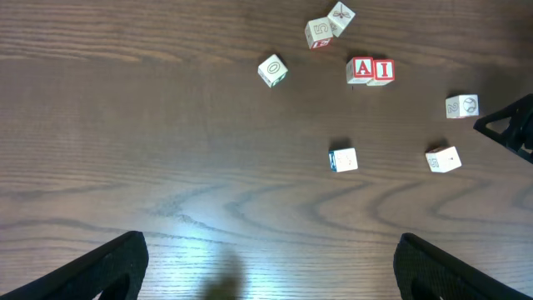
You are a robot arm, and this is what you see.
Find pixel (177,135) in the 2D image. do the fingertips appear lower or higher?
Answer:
Lower.
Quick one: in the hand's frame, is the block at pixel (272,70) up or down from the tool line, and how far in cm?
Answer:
Up 0.6 cm.
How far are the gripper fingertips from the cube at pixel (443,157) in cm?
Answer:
38.8 cm.
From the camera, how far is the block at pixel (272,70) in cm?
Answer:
37.6 cm.
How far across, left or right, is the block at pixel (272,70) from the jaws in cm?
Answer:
Right 0.6 cm.
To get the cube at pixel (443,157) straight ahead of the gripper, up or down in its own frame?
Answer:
Down.
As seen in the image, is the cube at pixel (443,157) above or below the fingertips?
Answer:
Above.
